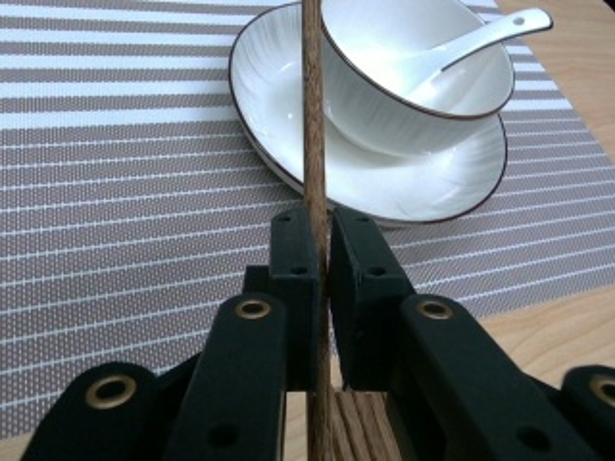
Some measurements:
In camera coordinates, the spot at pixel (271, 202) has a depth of 23.7cm.
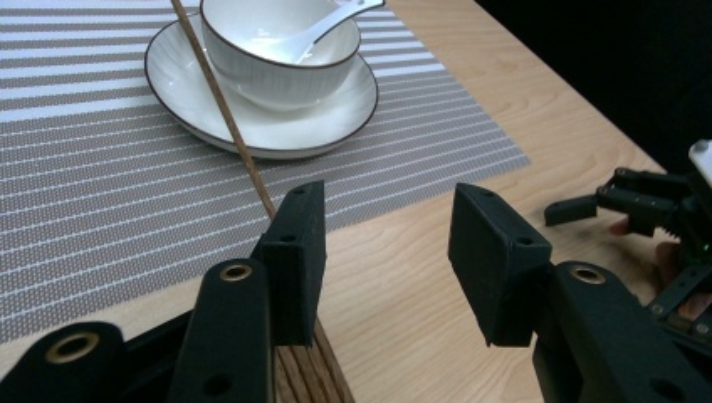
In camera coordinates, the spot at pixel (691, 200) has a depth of 25.3cm.
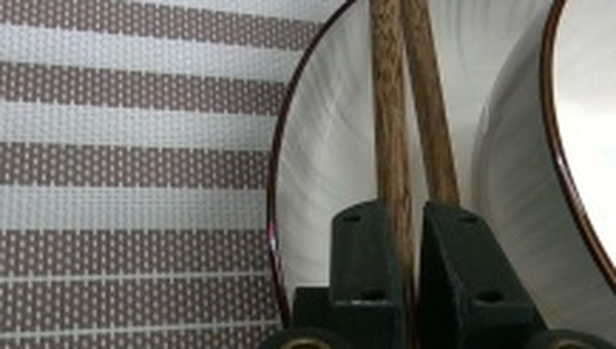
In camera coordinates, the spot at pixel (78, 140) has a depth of 16.0cm.
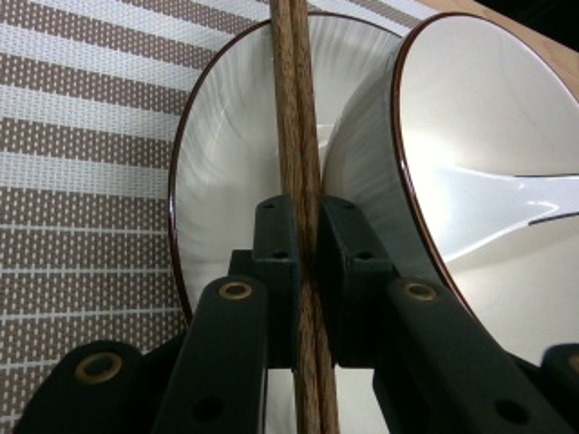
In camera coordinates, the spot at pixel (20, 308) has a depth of 10.4cm.
